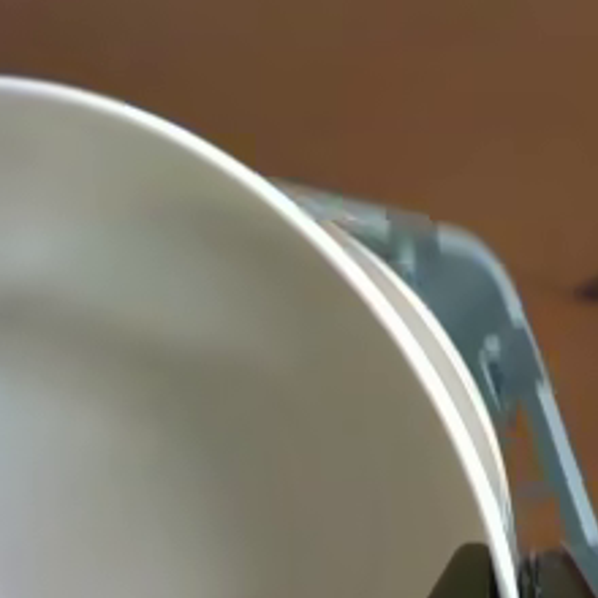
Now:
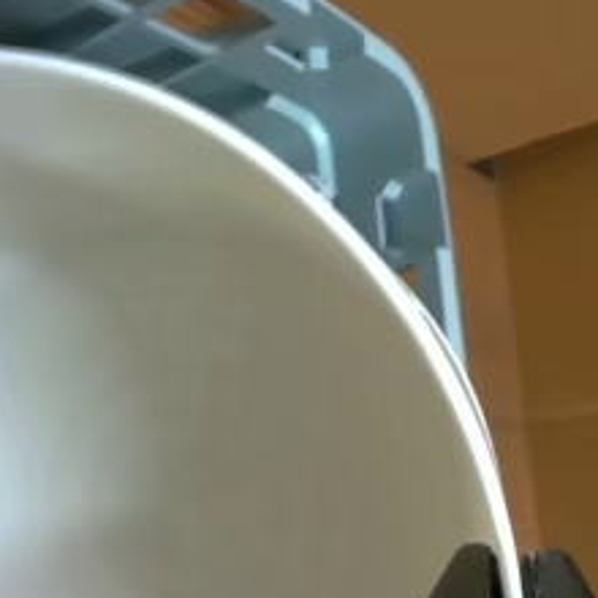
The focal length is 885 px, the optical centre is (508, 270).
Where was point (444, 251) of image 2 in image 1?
[543, 386]
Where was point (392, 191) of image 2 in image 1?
[492, 344]
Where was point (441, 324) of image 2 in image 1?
[552, 448]
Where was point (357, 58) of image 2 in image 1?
[437, 251]
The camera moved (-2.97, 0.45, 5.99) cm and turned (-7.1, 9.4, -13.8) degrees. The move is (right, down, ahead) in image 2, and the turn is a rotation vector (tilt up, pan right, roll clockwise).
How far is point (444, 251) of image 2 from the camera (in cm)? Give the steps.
Match in image 1: (543, 386)
Lens distortion: small
With the camera's turn undone = (543, 386) rotated by (7.1, -9.4, 13.8) degrees = (383, 265)
Parallax in x = 383 - 444 = -61 px
Pixels from centre = 383 - 508 = -125 px
Depth = (focal length * move right - pixels from centre * move ahead) / parallax = (885 * (-2.97) - (-125) * 5.99) / (-61) = (-2628.45 - (-748.75)) / (-61) = -1879.7 / (-61) = 30.8 cm
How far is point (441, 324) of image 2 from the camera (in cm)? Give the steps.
Match in image 1: (552, 448)
Lens distortion: small
With the camera's turn undone = (552, 448) rotated by (7.1, -9.4, 13.8) degrees = (378, 326)
Parallax in x = 378 - 441 = -63 px
Pixels from centre = 378 - 508 = -130 px
Depth = (focal length * move right - pixels from centre * move ahead) / parallax = (885 * (-2.97) - (-130) * 5.99) / (-63) = (-2628.45 - (-778.7)) / (-63) = -1849.75 / (-63) = 29.4 cm
